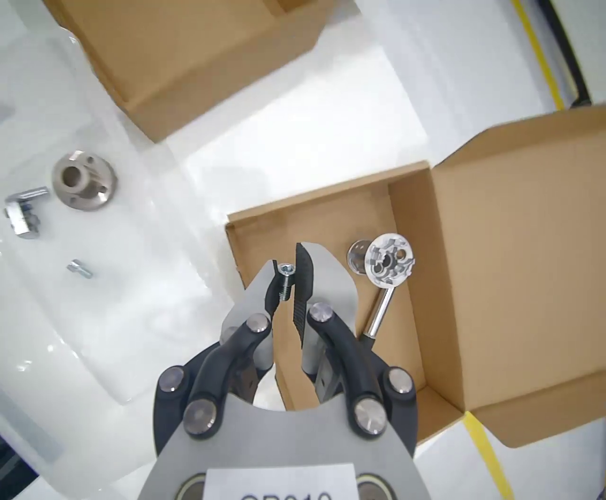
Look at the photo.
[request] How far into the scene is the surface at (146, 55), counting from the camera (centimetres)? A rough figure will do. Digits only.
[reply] 22
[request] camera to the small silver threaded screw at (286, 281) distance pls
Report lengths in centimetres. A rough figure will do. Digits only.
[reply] 12
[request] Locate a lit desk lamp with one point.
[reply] not found
